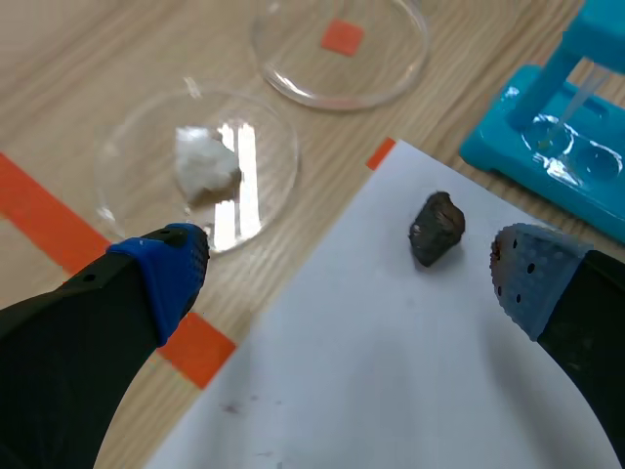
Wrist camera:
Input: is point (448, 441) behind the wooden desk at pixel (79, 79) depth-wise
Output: Nope
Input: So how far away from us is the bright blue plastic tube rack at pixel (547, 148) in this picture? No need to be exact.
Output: It's 161 mm away.
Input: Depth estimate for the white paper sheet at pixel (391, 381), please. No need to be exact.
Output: Depth: 139 mm.
